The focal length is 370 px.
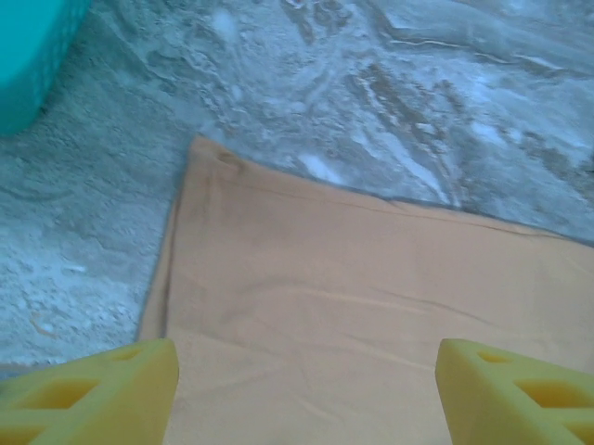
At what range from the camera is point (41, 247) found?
172 millimetres

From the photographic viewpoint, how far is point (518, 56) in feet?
1.07

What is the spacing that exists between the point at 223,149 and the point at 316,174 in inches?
2.36

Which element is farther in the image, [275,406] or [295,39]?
[295,39]

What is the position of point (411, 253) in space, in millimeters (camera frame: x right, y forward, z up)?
(74, 246, -21)

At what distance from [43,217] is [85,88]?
72 millimetres

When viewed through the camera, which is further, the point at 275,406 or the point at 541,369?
the point at 275,406

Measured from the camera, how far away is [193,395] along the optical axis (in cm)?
18.3

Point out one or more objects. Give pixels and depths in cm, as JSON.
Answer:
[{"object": "shirt", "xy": [353, 316], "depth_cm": 22.2}, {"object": "desk", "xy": [371, 93], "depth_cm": 25.9}]

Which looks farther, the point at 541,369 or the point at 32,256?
the point at 32,256

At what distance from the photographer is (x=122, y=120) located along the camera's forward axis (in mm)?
196

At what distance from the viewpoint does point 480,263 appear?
26.6cm

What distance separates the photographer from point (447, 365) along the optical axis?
0.09 m

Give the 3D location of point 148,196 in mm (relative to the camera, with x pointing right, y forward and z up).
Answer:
(-81, 194, 14)

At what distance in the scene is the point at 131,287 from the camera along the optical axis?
18.3cm

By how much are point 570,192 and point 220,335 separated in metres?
0.32

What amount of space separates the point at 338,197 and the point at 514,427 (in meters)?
0.18

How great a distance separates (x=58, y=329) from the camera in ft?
0.55
